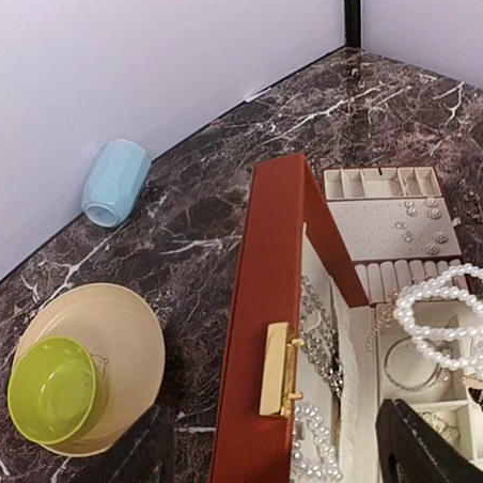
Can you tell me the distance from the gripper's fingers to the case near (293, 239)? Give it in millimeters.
Estimated at 76 millimeters.
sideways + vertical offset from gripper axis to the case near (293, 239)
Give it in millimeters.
It's 7 millimeters to the right and 22 millimeters up in the gripper's frame.
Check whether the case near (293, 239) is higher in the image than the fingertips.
Yes.
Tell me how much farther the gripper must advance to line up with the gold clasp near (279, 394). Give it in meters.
Roughly 0.013 meters.
